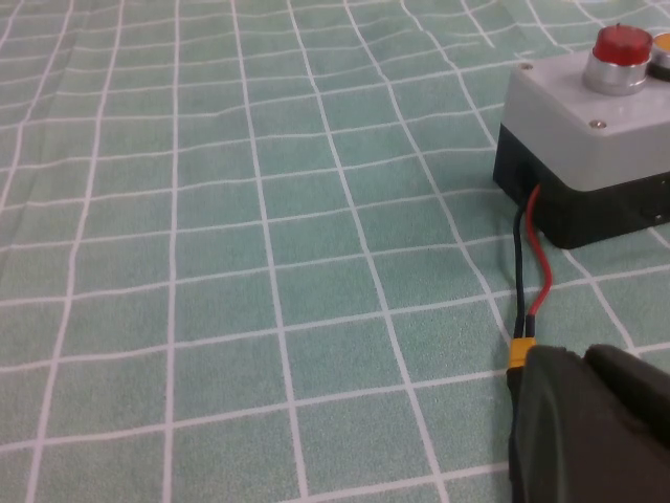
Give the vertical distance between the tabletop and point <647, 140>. Measured up from the tabletop, point <647, 140> is at 0.056 metres.
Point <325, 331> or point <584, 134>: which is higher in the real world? Of point <325, 331> and point <584, 134>, point <584, 134> is higher.
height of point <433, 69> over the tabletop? Relative to the tabletop, the height of point <433, 69> is 0.000 metres.
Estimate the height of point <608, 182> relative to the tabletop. Relative to the tabletop, the height of point <608, 182> is 0.037 metres.
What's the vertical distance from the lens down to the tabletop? The camera is 0.215 metres above the tabletop.
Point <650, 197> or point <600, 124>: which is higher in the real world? The one that's higher is point <600, 124>.
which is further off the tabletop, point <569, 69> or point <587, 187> Of point <569, 69> and point <587, 187>, point <569, 69> is higher.
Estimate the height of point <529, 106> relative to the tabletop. Relative to the tabletop, the height of point <529, 106> is 0.056 metres.
